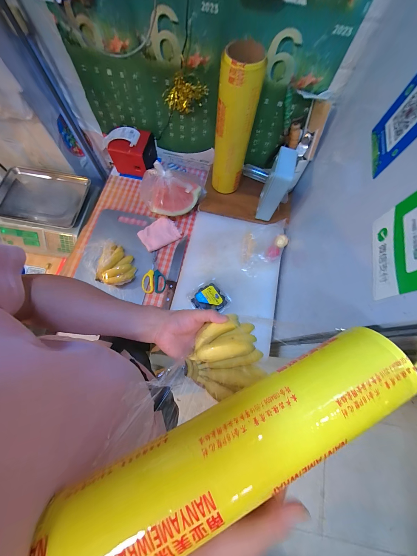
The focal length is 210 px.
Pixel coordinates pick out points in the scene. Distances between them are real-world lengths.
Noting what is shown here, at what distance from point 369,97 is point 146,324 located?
2.375 ft

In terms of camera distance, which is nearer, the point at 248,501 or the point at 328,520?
the point at 248,501

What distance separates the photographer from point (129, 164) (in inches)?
30.54

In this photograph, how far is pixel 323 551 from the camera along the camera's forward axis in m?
1.138

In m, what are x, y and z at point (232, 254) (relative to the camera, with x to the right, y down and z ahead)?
(0.078, -0.078, 0.700)

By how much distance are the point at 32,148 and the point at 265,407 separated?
112.2cm

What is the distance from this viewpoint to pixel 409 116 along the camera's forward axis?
0.283 metres

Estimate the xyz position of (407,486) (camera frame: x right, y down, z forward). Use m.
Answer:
(1.158, 1.210, 1.242)

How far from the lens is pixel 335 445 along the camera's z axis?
19.6cm

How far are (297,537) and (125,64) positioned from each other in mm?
2161

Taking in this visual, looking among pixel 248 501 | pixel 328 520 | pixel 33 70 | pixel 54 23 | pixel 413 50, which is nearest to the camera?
pixel 248 501

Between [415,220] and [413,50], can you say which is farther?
[413,50]

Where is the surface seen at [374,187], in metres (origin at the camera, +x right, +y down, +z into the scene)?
(0.439, -0.238, 0.564)

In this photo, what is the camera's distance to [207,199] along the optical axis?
759 mm

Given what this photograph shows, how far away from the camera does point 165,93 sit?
568 mm

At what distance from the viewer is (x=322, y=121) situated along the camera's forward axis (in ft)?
1.795

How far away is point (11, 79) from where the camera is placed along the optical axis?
1.780ft

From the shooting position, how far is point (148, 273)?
698 mm

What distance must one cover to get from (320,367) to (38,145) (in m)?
1.108

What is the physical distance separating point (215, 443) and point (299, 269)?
57.7 centimetres

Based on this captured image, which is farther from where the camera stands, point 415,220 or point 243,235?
point 243,235

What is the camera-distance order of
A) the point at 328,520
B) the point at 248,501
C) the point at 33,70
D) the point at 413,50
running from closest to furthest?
1. the point at 248,501
2. the point at 413,50
3. the point at 33,70
4. the point at 328,520

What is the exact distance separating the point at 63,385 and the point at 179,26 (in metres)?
0.743
